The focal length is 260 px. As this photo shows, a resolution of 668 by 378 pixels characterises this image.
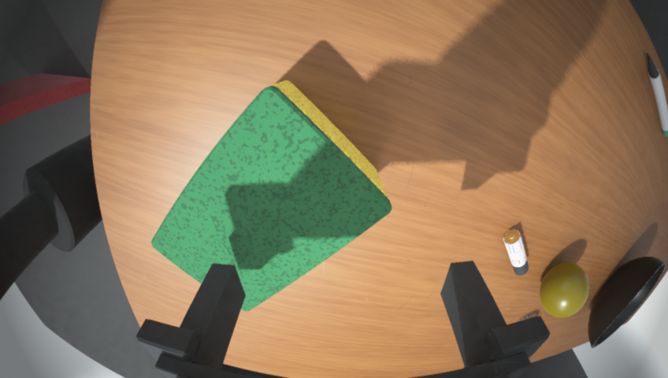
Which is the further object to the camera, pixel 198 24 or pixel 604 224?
pixel 604 224

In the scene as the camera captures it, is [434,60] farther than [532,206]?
No

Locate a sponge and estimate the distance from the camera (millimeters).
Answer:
[272, 198], 100 millimeters

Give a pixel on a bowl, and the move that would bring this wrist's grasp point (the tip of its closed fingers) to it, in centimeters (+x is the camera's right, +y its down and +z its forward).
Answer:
(605, 290), offset (42.7, 12.2, 11.7)

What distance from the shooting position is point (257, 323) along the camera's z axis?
0.672 feet

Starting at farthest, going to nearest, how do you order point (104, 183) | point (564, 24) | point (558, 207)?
1. point (558, 207)
2. point (104, 183)
3. point (564, 24)

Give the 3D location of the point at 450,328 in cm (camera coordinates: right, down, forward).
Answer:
(12.1, 14.5, 22.2)

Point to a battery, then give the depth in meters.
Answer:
[516,251], 0.157 meters

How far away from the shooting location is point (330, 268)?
0.173 metres

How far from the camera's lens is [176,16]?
96 mm

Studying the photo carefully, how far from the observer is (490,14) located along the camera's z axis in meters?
0.098

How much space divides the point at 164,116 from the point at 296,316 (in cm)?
18.1

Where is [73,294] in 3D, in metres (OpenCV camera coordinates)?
(-2.343, 0.953, 1.320)

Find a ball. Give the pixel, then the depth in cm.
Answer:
(564, 290), 15.5 cm

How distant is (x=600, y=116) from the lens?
120 mm

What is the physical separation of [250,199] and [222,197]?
12mm

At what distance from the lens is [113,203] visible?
0.145m

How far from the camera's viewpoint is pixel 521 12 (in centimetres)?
9.5

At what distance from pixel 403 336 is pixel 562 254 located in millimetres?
188

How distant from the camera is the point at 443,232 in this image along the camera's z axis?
6.35 inches

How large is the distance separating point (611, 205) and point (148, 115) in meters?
0.417
